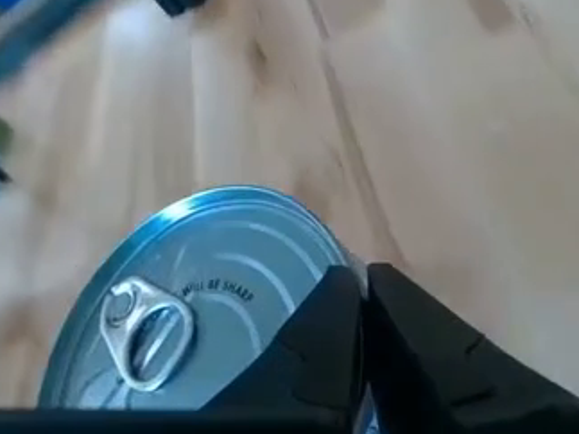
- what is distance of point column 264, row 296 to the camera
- It's 0.127 m away.
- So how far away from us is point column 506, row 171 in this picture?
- It's about 0.199 m away.
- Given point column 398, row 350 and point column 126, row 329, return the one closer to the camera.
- Point column 398, row 350 is the nearer one.
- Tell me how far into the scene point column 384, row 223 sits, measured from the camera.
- 0.222 m or so.
